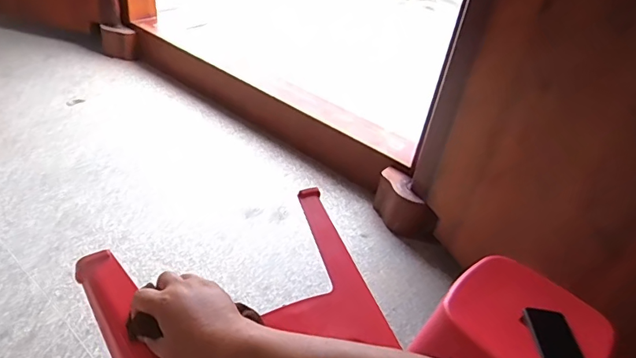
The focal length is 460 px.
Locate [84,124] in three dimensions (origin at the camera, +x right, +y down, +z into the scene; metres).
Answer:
(-1.105, -0.259, 2.095)

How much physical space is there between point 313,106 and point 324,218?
4.792 feet

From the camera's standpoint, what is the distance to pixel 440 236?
174.9 cm

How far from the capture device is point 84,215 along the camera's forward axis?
1.61 meters

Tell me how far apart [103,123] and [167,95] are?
45.7 cm

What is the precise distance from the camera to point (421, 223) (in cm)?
168.0

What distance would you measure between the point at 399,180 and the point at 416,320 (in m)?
0.53

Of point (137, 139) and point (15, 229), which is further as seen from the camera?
point (137, 139)

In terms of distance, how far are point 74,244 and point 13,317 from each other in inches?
12.05

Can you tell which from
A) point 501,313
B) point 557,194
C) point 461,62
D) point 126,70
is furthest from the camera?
point 126,70

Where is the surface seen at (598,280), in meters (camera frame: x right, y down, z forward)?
(0.817, 0.298, 1.416)

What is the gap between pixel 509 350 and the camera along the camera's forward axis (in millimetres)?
854

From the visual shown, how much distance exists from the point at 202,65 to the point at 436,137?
4.592 ft

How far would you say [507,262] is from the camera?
101.4 cm

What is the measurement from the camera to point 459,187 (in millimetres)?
1581

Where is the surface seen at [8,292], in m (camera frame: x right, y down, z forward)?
(-0.914, 0.334, 1.286)

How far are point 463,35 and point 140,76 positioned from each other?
1876 millimetres

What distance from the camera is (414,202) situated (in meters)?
1.68

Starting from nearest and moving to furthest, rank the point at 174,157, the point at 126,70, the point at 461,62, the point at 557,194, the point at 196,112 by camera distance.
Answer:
the point at 557,194 < the point at 461,62 < the point at 174,157 < the point at 196,112 < the point at 126,70

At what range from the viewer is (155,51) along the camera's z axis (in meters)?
2.60

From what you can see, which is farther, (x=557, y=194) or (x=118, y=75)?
(x=118, y=75)

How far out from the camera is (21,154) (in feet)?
5.88
